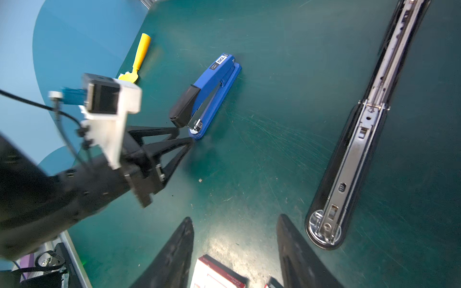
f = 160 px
At its longest, the blue stapler measures roughly 13.9 cm.
Side to side, the width of the blue stapler is about 5.9 cm.
Along the camera's viewing axis, the blue stapler is 24.6 cm out.
